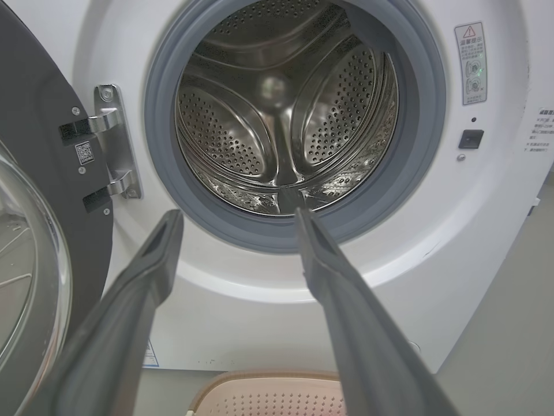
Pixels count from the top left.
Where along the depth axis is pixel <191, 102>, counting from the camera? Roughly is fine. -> 68 centimeters
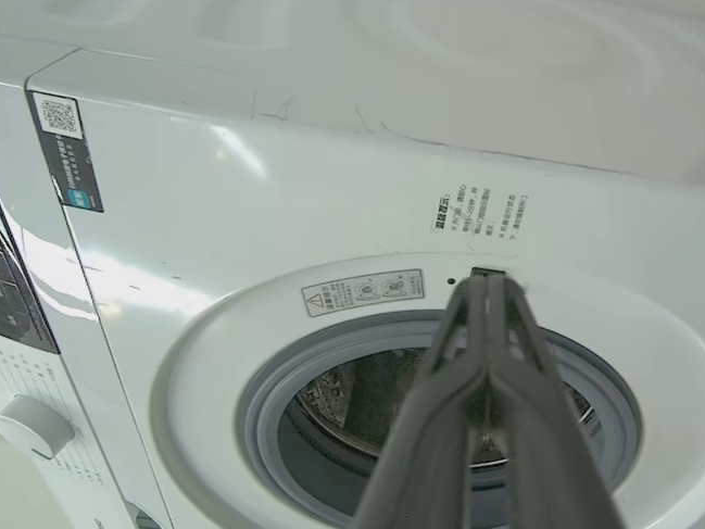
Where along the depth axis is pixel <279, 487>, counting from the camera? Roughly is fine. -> 53 centimeters
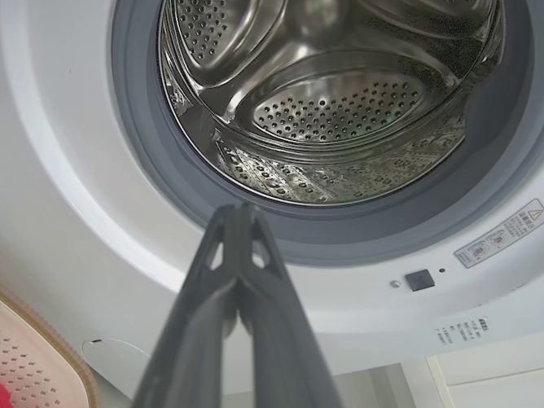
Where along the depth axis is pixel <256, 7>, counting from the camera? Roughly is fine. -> 63 centimeters
